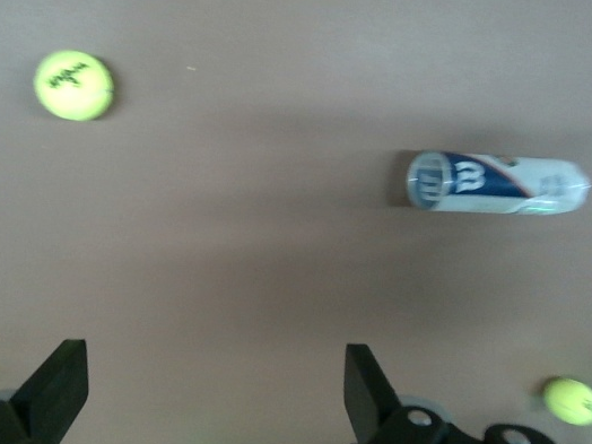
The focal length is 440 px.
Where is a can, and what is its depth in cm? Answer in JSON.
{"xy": [445, 181], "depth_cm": 49.5}
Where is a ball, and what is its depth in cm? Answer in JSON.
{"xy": [74, 84], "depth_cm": 41.4}
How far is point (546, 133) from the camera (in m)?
0.599
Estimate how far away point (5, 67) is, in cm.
45.5
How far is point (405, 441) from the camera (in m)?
0.096
